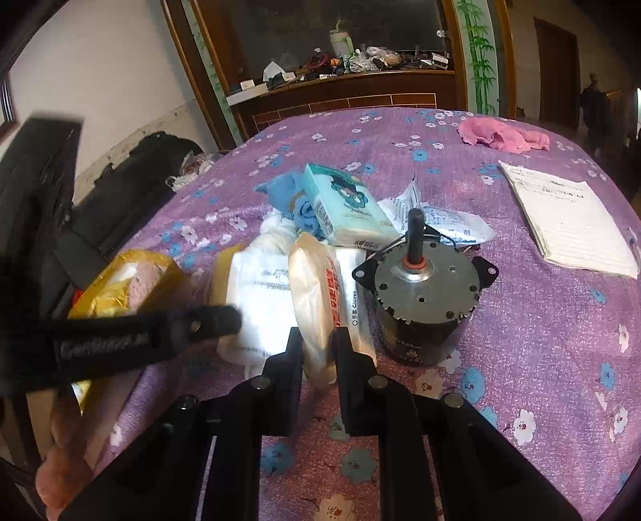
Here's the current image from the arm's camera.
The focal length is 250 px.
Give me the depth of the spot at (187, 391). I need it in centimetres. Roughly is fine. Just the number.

16

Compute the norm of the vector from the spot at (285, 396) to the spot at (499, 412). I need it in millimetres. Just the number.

126

